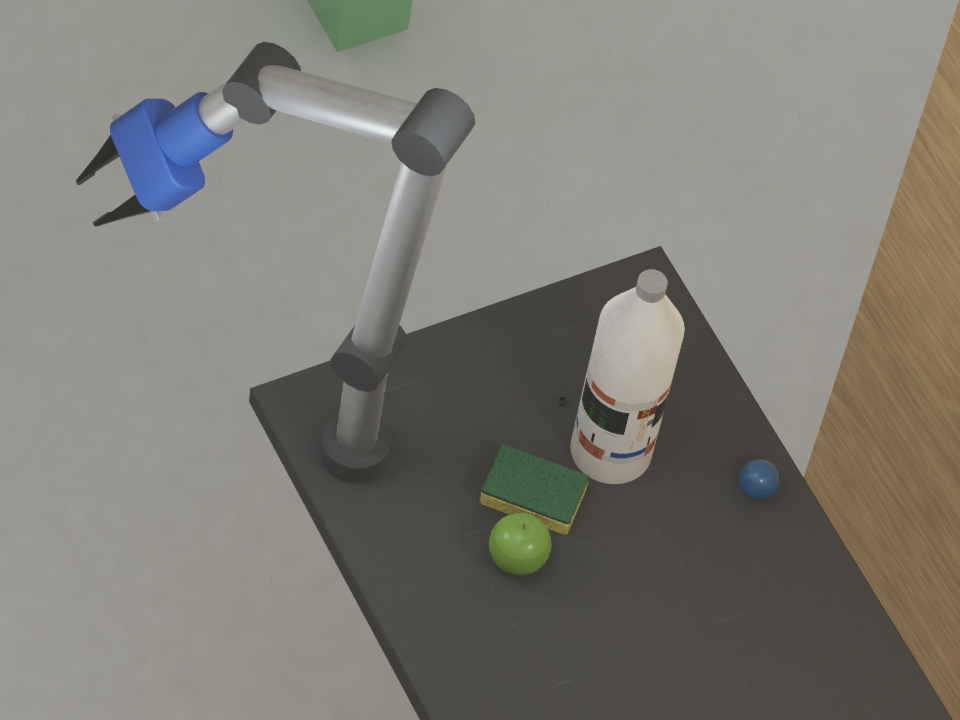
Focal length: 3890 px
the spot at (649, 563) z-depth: 13.4ft.
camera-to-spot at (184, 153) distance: 12.9ft.
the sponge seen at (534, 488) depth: 13.4ft.
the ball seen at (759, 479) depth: 13.5ft.
